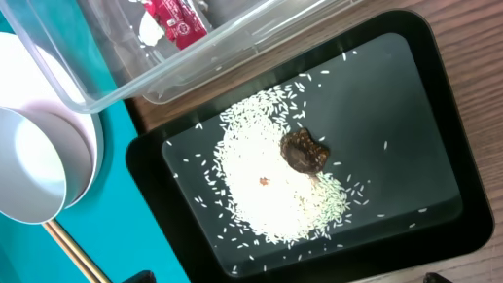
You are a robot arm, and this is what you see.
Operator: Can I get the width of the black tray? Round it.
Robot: The real width of the black tray is roughly 19 centimetres.
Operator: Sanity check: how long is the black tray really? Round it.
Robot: Based on the photo, the length of the black tray is estimated at 27 centimetres.
